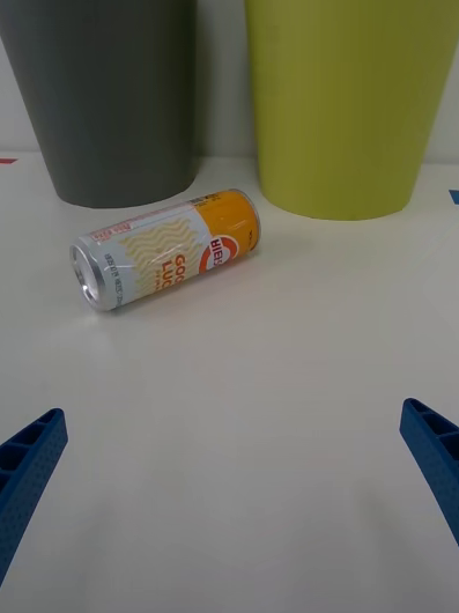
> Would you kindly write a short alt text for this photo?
A drink can lies on its side on a white surface in front of a dark grey container and a yellow-green one, with blue gripper fingers at the edges.
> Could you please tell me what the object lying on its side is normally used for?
It is normally used to hold a drink.
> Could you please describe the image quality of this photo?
The photo is slightly soft and grainy, but the main objects are still clear.
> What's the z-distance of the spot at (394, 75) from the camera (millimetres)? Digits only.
338
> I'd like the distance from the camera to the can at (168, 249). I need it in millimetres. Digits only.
306
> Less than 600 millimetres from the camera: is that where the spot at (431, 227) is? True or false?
true
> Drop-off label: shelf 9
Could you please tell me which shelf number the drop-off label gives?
The label gives shelf 9.
